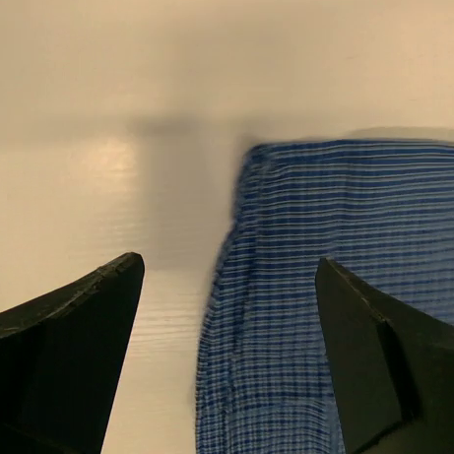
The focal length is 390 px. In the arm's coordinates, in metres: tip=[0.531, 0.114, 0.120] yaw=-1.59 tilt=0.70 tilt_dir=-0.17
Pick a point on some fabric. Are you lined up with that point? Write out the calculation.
Fabric: at (445, 227)
Going straight down, the gripper lands at: (214, 218)
Gap right in the image ≈ 0.158 m
Gap up in the image ≈ -0.008 m
Image right, in the arm's axes = (cos(yaw), sin(yaw)) = (cos(-1.59), sin(-1.59)) = (-0.019, -1.000)
Image up, in the arm's axes = (-sin(yaw), cos(yaw)) = (1.000, -0.019)
Move = gap right * image right + gap up * image up = 0.158 * (-0.019, -1.000) + (-0.008) * (1.000, -0.019) = (-0.011, -0.158) m
Target = tip + move = (0.531, 0.114) + (-0.011, -0.158) = (0.520, -0.044) m
Length of the move = sqrt((-0.011)^2 + (-0.158)^2) = 0.158 m
Lined up (within 0.02 m)? 0.158 >= 0.02, so no
